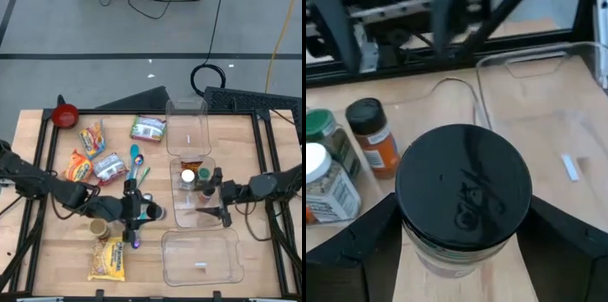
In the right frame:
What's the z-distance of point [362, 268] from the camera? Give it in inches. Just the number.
2.2
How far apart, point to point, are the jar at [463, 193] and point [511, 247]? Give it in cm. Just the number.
23.9
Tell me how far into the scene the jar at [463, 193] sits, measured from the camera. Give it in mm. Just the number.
80
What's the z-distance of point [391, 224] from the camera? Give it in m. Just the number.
0.079
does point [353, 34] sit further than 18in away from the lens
No
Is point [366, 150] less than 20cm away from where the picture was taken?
No
